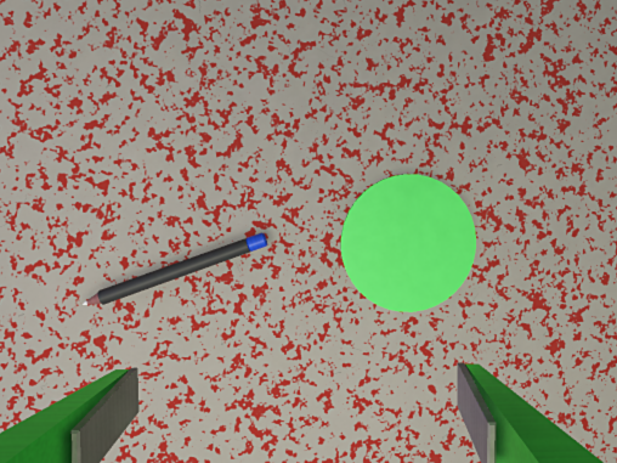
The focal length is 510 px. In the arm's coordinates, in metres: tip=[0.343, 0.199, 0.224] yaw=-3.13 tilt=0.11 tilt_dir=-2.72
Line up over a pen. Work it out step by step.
Pen: pixel (177, 270)
Where the gripper would land: (295, 252)
Error right in the picture ~ -0.082 m
Error up in the picture ~ -0.008 m
Picture right, in the arm's axes = (cos(yaw), sin(yaw)) = (cos(-3.13), sin(-3.13)) = (-1.000, -0.012)
Picture up, in the arm's axes = (-sin(yaw), cos(yaw)) = (0.012, -1.000)
Move = error right * picture right + error up * picture up = -0.082 * (-1.000, -0.012) + (-0.008) * (0.012, -1.000) = (0.082, 0.009) m
New position = tip + move = (0.343, 0.199) + (0.082, 0.009) = (0.425, 0.208) m
Length of the move = sqrt(0.082**2 + 0.009**2) = 0.082 m
Lined up before the move (within 0.02 m)? 0.082 >= 0.02, so no
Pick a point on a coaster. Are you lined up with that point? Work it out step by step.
Coaster: pixel (408, 242)
Where the gripper would land: (295, 252)
Error right in the picture ~ 0.085 m
Error up in the picture ~ 0.006 m
Picture right, in the arm's axes = (cos(yaw), sin(yaw)) = (cos(-3.13), sin(-3.13)) = (-1.000, -0.012)
Picture up, in the arm's axes = (-sin(yaw), cos(yaw)) = (0.012, -1.000)
Move = error right * picture right + error up * picture up = 0.085 * (-1.000, -0.012) + 0.006 * (0.012, -1.000) = (-0.085, -0.007) m
New position = tip + move = (0.343, 0.199) + (-0.085, -0.007) = (0.258, 0.192) m
Length of the move = sqrt((-0.085)**2 + (-0.007)**2) = 0.085 m
Lined up (within 0.02 m)? 0.085 >= 0.02, so no
